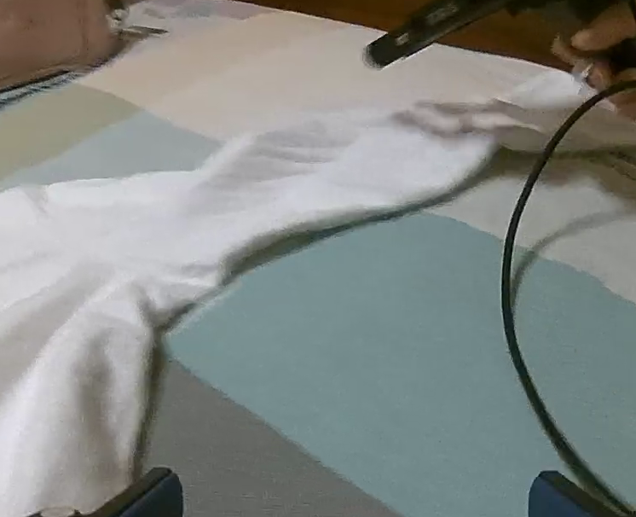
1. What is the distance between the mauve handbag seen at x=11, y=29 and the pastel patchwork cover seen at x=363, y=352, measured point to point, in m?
0.528 m.
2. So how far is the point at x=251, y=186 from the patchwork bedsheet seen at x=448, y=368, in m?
0.192 m.
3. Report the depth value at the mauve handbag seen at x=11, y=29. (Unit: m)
0.577 m.
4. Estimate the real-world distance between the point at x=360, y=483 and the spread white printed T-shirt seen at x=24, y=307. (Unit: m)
0.181 m.
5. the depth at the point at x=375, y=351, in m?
0.284 m.
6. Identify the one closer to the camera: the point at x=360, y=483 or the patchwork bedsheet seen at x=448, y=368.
The point at x=360, y=483.
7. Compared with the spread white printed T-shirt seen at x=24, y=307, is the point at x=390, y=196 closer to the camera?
Nope.
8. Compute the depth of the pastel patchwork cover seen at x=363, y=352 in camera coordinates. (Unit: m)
0.284 m.
